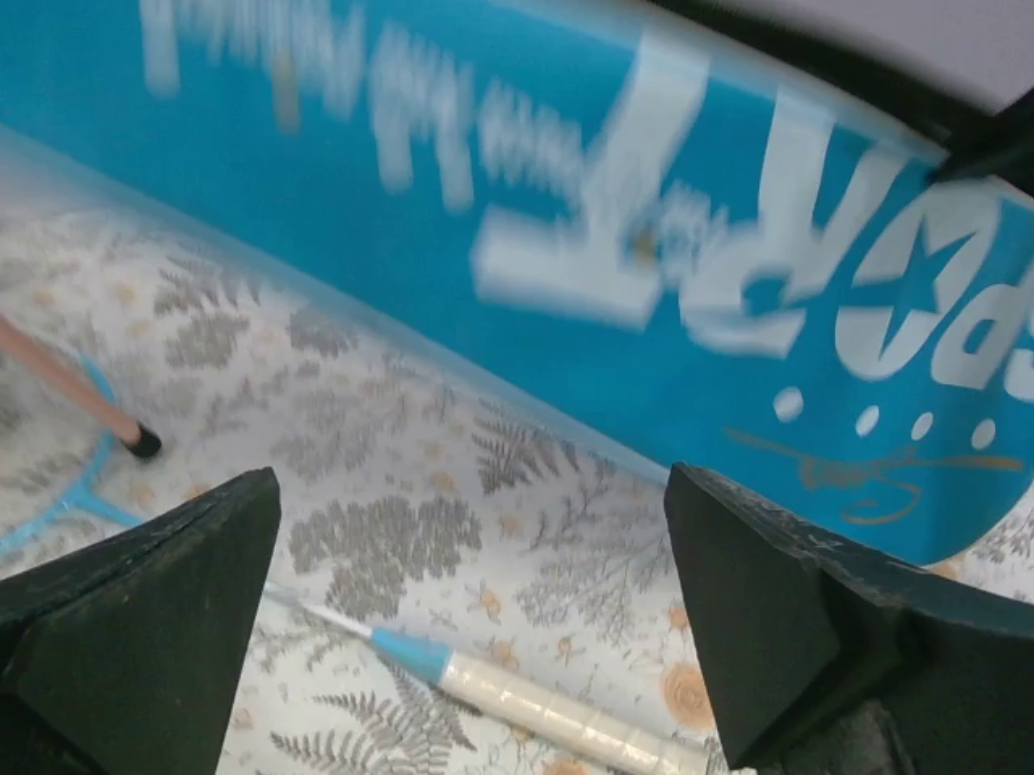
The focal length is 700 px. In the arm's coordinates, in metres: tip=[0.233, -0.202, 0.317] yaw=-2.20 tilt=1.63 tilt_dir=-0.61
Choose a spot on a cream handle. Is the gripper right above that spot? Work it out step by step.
Cream handle: at (500, 693)
Where the gripper would land: below the image
Offset right in the image ≈ 0.076 m
Offset up in the image ≈ 0.063 m
Image right, in the arm's axes = (cos(yaw), sin(yaw)) = (cos(-2.20), sin(-2.20)) = (-0.589, -0.808)
Image up, in the arm's axes = (-sin(yaw), cos(yaw)) = (0.808, -0.589)
Move = offset right × image right + offset up × image up = 0.076 × (-0.589, -0.808) + 0.063 × (0.808, -0.589) = (0.006, -0.099) m
Goal = tip + move = (0.233, -0.202) + (0.006, -0.099) = (0.239, -0.301) m
Length of the move = √(0.006² + (-0.099)²) = 0.099 m
Lined up (within 0.02 m)? 0.099 ≥ 0.02, so no
